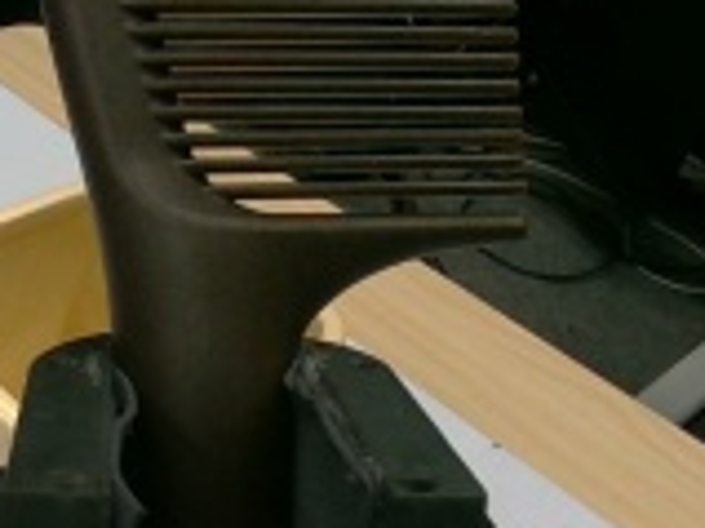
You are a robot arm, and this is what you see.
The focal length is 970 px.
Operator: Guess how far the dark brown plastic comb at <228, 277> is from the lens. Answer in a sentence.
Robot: Looking through the camera, the dark brown plastic comb at <228, 277> is about 91mm away.
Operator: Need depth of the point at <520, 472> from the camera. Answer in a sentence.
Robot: The distance from the camera to the point at <520, 472> is 356mm.
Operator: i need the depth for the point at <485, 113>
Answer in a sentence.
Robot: Measured from the camera, the point at <485, 113> is 101mm away.
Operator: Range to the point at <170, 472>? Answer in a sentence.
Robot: The camera sees the point at <170, 472> at a depth of 91mm.
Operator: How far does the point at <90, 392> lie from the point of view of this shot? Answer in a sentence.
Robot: Along the camera's viewing axis, the point at <90, 392> is 88mm out.
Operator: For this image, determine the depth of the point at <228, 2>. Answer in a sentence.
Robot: From the lens, the point at <228, 2> is about 94mm away.
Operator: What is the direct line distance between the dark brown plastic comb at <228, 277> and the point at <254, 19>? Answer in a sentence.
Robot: As the crow flies, the dark brown plastic comb at <228, 277> to the point at <254, 19> is 25mm.
